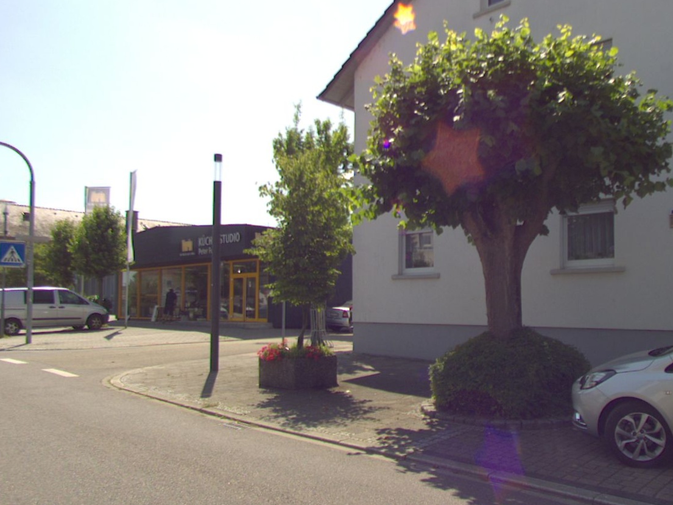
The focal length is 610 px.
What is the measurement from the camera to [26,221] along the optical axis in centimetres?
6772

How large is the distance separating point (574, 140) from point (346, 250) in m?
4.87

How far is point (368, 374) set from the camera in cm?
1200

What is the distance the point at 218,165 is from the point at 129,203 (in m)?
16.8

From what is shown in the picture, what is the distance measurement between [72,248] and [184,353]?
1406 cm

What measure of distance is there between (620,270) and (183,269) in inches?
1022

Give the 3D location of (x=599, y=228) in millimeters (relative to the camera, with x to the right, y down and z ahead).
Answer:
(4901, -439, 10858)

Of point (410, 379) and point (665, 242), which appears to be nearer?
point (665, 242)

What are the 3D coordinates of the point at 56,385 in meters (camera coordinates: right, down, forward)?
(-5.17, 2.43, 11.95)

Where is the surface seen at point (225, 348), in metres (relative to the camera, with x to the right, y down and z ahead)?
(-3.40, 2.92, 19.40)

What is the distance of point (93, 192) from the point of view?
1272 inches

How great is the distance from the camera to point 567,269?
1093 cm

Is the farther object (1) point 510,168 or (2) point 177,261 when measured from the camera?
(2) point 177,261

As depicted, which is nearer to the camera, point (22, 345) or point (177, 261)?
point (22, 345)

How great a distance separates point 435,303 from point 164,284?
24.8 m

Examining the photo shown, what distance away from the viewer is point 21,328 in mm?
25933

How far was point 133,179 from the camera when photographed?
28.0 meters

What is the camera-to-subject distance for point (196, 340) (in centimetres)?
2394

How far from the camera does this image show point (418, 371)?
11934 mm

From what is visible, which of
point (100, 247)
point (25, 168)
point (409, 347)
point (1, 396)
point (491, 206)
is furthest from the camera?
point (100, 247)

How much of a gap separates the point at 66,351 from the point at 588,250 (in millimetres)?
16697

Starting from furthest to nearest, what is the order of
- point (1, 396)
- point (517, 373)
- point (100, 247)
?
point (100, 247), point (1, 396), point (517, 373)

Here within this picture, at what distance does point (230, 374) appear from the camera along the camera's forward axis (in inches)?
513
